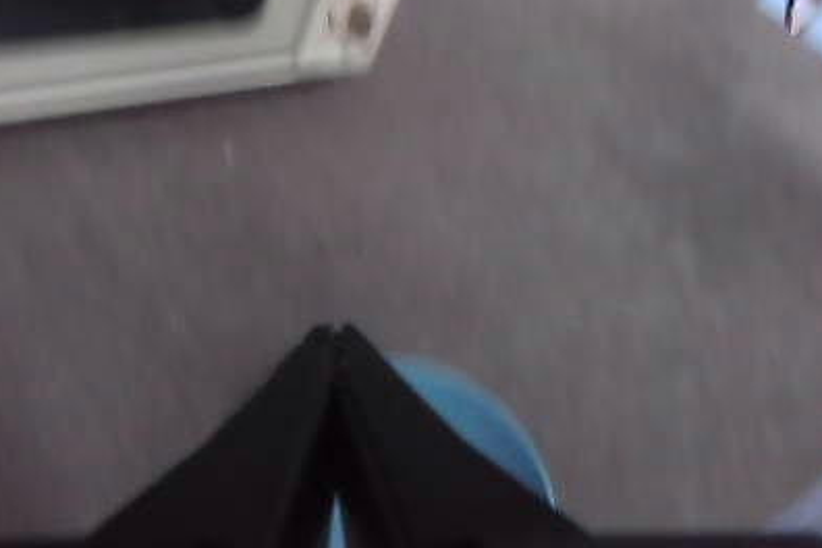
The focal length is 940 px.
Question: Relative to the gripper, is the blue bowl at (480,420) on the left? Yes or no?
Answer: No

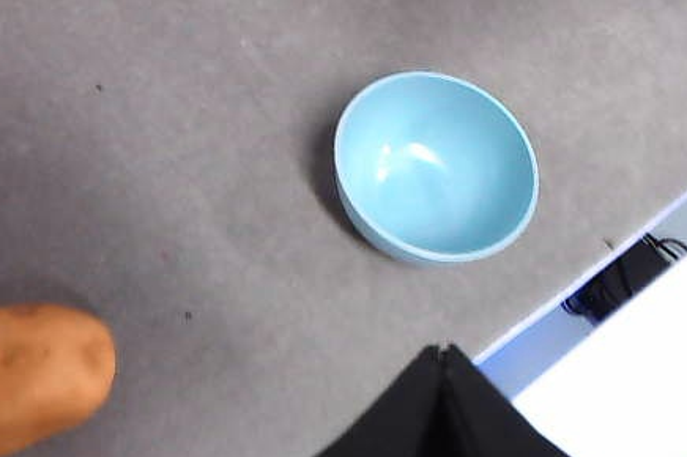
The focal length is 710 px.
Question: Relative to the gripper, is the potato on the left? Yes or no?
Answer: Yes

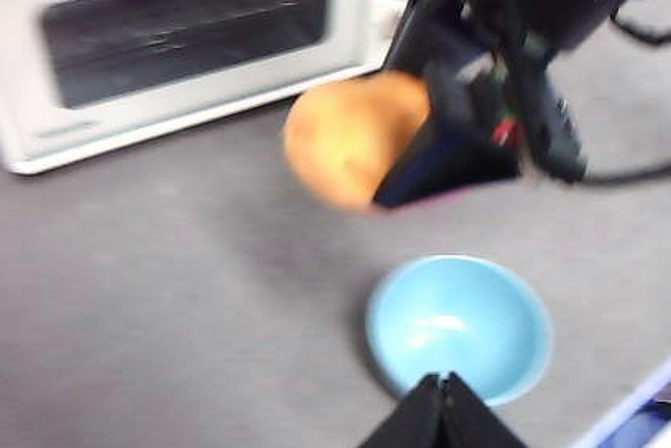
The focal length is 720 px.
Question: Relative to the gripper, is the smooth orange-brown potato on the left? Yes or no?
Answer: Yes

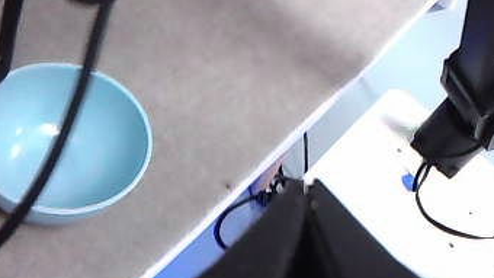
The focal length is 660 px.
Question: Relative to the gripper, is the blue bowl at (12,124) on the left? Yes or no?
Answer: Yes

